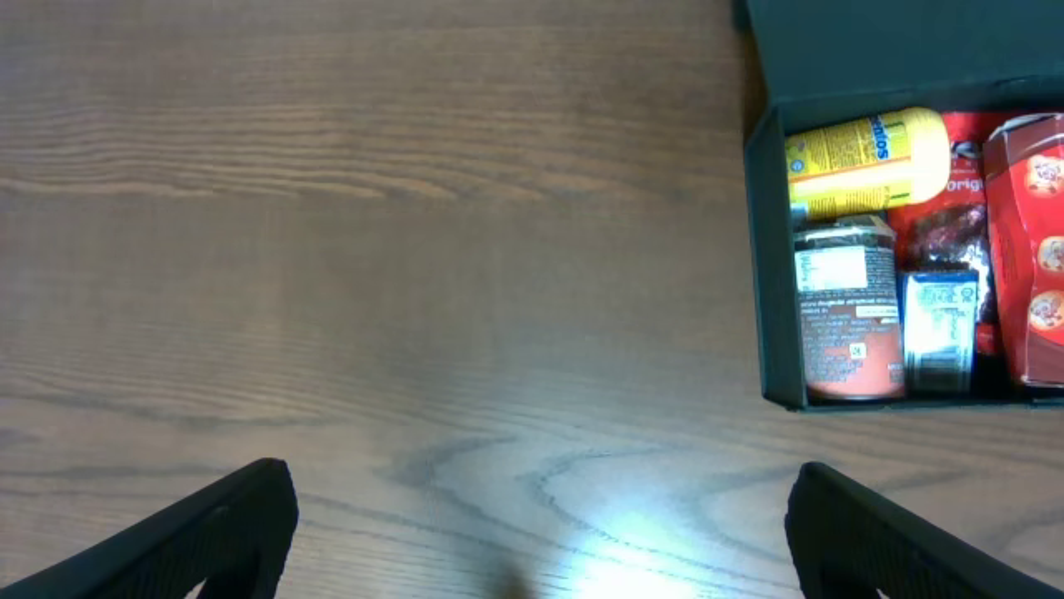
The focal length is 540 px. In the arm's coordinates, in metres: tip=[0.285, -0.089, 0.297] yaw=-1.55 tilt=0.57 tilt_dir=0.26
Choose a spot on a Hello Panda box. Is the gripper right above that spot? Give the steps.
Hello Panda box: pixel (1024, 143)
Spot straight below the gripper: (593, 383)
Offset right in the picture ≈ 0.236 m
Offset up in the picture ≈ 0.137 m
Picture right, in the arm's axes = (cos(yaw), sin(yaw)) = (cos(-1.55), sin(-1.55)) = (0.021, -1.000)
Picture up, in the arm's axes = (-sin(yaw), cos(yaw)) = (1.000, 0.021)
Move = offset right · picture right + offset up · picture up = 0.236 · (0.021, -1.000) + 0.137 · (1.000, 0.021) = (0.142, -0.233) m
Target = tip + move = (0.285, -0.089) + (0.142, -0.233) = (0.427, -0.322) m
Distance to move = √(0.142² + (-0.233)²) = 0.273 m
Lined up (within 0.02 m)? 0.273 ≥ 0.02, so no
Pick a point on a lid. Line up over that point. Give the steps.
Lid: pixel (840, 47)
Spot straight below the gripper: (593, 383)
Offset right in the picture ≈ 0.150 m
Offset up in the picture ≈ 0.206 m
Picture right, in the arm's axes = (cos(yaw), sin(yaw)) = (cos(-1.55), sin(-1.55)) = (0.021, -1.000)
Picture up, in the arm's axes = (-sin(yaw), cos(yaw)) = (1.000, 0.021)
Move = offset right · picture right + offset up · picture up = 0.150 · (0.021, -1.000) + 0.206 · (1.000, 0.021) = (0.209, -0.146) m
Target = tip + move = (0.285, -0.089) + (0.209, -0.146) = (0.494, -0.235) m
Distance to move = √(0.209² + (-0.146)²) = 0.255 m
Lined up before the move (within 0.02 m)? 0.255 ≥ 0.02, so no
